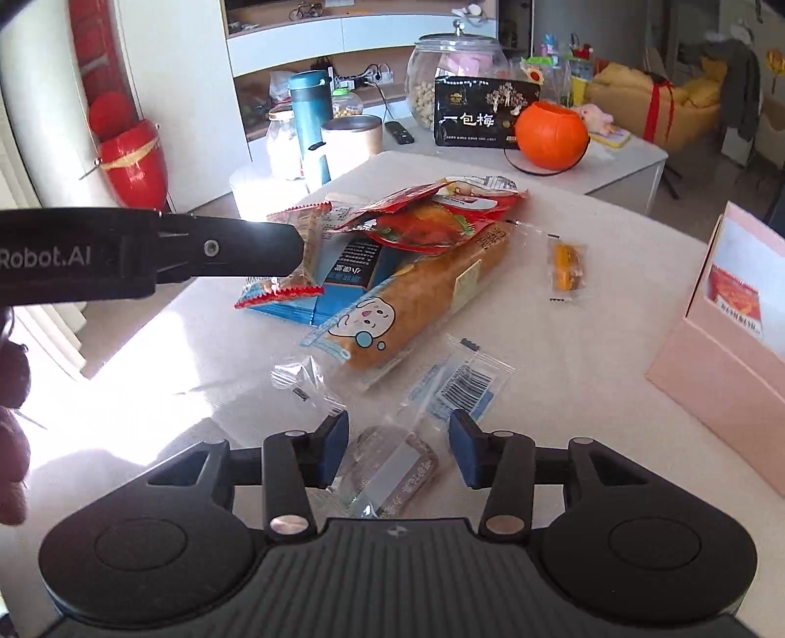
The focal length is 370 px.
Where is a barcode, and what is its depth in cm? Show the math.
Pixel: (467, 384)
Endpoints: (450, 378), (481, 398)
Size in the image = sqrt((481 - 450)^2 + (398 - 378)^2) = 37 px
Actual size ≈ 1.9 cm
Depth = focal length * actual size / size in the image = 370 * 1.9 / 37 = 19.0 cm
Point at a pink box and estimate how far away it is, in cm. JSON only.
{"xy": [696, 371], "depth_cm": 14.4}
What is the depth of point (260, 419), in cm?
17.5
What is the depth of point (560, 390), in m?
0.178
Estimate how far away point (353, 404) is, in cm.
18.0
